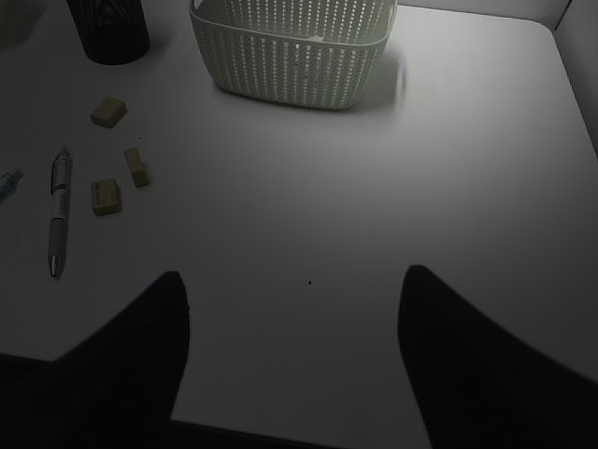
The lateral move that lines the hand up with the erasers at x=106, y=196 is 0.16 meters to the left.
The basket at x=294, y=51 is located 0.36 meters from the end effector's fingertips.
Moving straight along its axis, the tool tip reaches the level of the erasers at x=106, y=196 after 0.28 meters.
